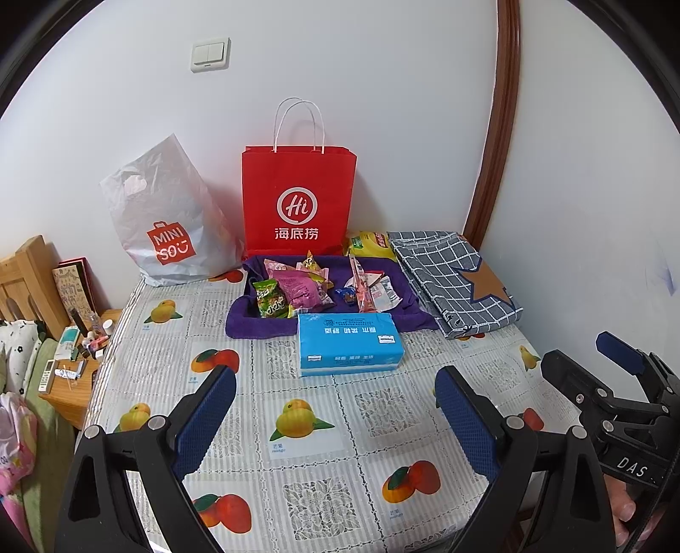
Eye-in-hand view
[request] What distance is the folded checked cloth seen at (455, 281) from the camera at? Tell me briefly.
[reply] Depth: 59.6 cm.
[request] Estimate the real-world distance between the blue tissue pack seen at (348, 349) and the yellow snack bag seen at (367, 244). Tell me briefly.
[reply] Close to 35.2 cm.
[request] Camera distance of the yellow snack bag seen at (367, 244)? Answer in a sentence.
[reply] It's about 64.5 cm away.
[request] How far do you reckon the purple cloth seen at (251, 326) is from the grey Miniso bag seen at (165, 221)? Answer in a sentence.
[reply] They're about 26.6 cm apart.
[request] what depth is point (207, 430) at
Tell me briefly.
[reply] Close to 7.8 cm.
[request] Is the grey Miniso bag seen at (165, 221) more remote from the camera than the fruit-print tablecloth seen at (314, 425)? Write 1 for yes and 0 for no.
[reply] 1
